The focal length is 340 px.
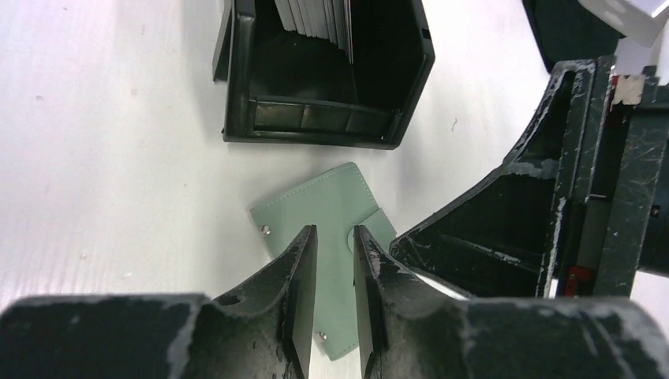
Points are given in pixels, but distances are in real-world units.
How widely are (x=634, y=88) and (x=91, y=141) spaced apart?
0.796 feet

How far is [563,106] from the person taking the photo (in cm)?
12.7

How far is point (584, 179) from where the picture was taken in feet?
0.390

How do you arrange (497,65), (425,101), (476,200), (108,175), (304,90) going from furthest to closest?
(497,65)
(425,101)
(304,90)
(108,175)
(476,200)

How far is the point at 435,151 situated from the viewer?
299mm

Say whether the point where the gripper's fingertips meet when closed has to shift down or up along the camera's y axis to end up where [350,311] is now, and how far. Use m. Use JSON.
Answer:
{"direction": "down", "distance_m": 0.059}

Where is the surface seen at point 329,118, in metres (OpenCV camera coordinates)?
(-0.007, -0.044, 0.212)

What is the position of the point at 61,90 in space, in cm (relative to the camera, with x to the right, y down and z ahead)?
(-15.1, -5.4, 18.3)

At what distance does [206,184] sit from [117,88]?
7.4cm

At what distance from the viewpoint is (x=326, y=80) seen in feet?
0.856

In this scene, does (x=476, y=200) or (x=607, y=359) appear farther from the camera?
(x=476, y=200)

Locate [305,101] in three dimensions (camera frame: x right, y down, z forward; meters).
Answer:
(-0.020, -0.052, 0.198)

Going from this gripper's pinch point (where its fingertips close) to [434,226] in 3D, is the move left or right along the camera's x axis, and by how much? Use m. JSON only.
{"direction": "right", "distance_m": 0.049}

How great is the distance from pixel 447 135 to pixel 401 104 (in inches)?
4.19

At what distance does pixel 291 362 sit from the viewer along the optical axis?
8.0 cm

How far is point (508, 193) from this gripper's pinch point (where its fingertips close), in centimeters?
7.6

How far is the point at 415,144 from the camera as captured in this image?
0.955 feet

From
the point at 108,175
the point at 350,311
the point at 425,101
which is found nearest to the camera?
the point at 108,175

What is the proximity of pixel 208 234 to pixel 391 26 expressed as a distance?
182 millimetres

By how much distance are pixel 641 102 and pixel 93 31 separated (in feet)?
0.873

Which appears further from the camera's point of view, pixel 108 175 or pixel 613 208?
pixel 108 175

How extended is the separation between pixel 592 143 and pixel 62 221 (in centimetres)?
23.4

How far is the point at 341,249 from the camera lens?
22.8 centimetres

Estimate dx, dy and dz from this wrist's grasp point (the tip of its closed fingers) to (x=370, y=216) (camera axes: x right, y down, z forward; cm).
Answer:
(2.3, 0.0, 9.2)

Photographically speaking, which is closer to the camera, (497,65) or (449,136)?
(449,136)

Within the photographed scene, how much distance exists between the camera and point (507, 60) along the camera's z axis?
1.292 ft

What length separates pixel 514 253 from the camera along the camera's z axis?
14.6cm
